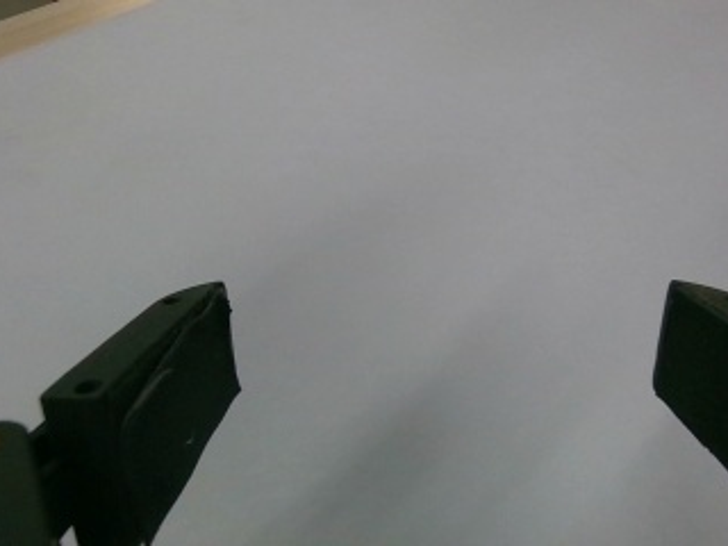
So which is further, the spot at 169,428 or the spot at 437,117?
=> the spot at 437,117
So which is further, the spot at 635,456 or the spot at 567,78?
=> the spot at 567,78
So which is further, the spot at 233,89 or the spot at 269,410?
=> the spot at 233,89
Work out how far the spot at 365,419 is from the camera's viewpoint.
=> 16.1 centimeters
